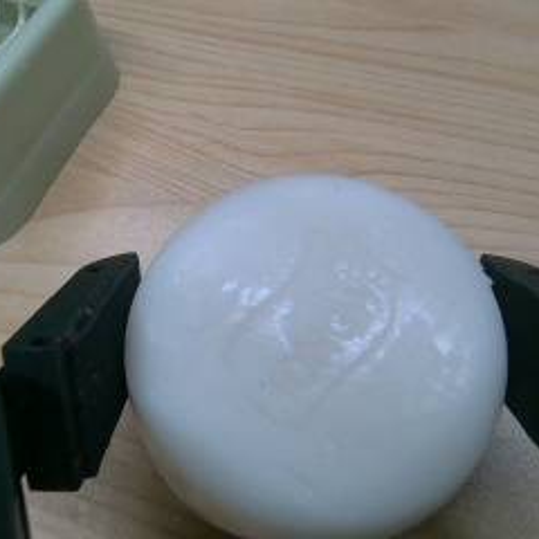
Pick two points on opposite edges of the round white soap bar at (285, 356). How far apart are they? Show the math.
Actual size ~ 5.9 cm
Edge pixels: (126, 360), (503, 352)
Size in the image = sqrt((503 - 126)**2 + (360 - 352)**2) = 377 px
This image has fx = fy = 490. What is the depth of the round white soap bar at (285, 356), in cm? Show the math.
Depth = focal length * actual size / size in the image = 490 * 5.9 / 377 = 7.7 cm
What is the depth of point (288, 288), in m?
0.076
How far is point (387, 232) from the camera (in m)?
0.080
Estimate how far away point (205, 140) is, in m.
0.145
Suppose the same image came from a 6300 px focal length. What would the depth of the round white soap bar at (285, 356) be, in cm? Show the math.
Depth = focal length * actual size / size in the image = 6300 * 5.9 / 377 = 98.6 cm
